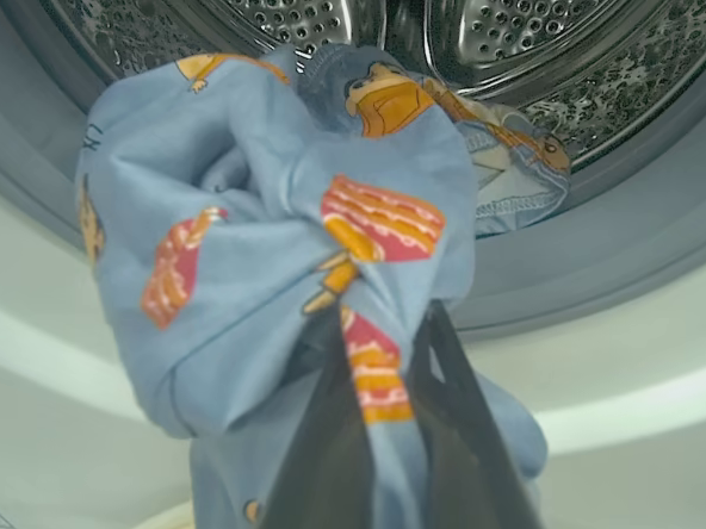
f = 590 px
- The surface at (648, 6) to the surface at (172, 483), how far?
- My estimate is 52.0 centimeters.
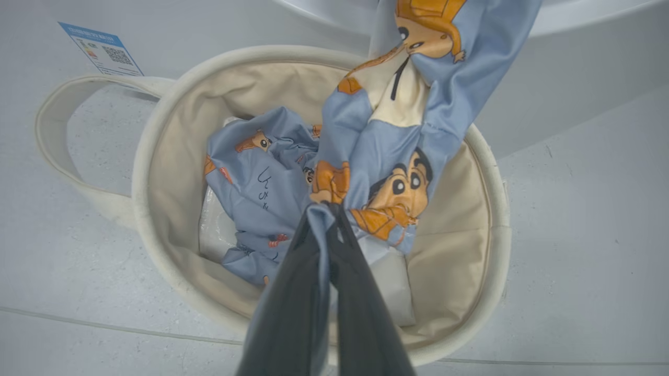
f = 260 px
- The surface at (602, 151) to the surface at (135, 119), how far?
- My estimate is 105.8 centimeters.
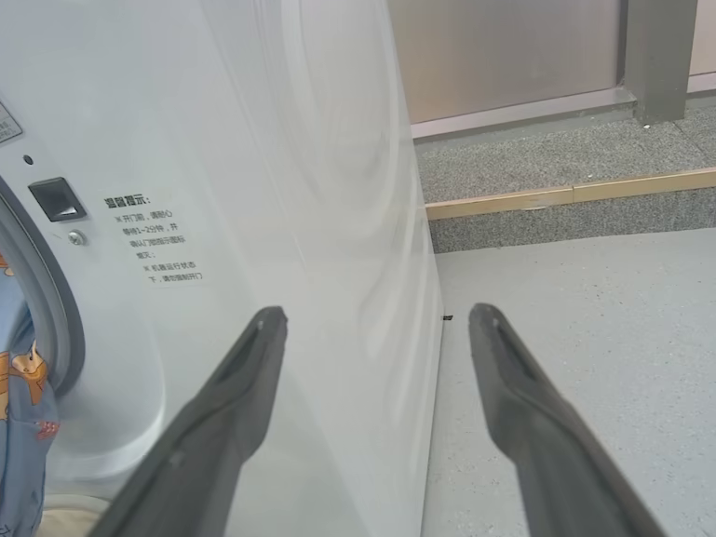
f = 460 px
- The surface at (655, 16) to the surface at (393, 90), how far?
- My estimate is 68.3 centimeters.
